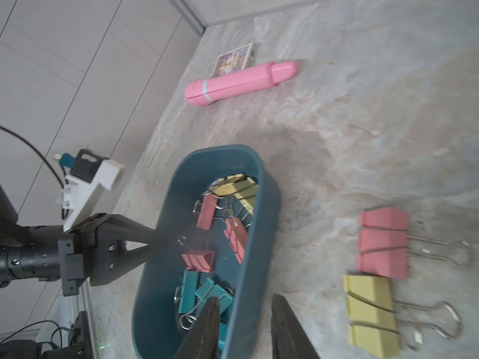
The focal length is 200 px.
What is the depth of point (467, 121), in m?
0.166
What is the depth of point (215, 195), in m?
0.306
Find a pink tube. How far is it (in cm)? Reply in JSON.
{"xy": [262, 76], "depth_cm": 29.8}
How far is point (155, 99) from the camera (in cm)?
60.4
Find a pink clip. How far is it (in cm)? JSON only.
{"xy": [388, 218], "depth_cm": 15.8}
